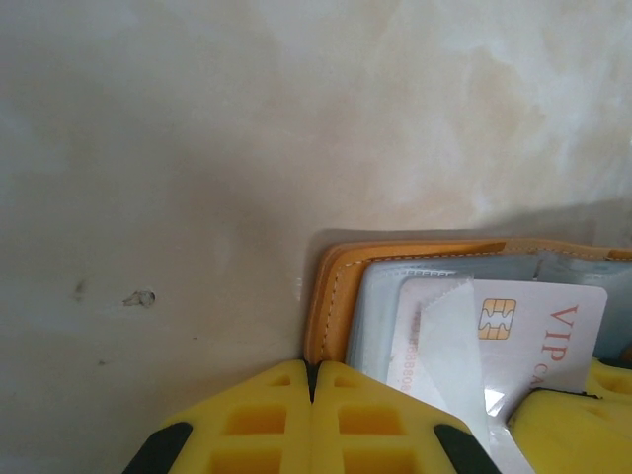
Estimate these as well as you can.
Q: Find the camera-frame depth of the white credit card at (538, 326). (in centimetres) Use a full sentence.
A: The camera is 9.8 cm from the white credit card at (538, 326).
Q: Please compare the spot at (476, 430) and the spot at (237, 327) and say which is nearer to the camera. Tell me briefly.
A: The spot at (237, 327) sits closer.
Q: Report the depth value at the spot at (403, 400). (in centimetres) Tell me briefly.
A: Around 7.1 cm.
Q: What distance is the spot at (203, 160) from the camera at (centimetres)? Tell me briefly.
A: 6.7 cm from the camera.
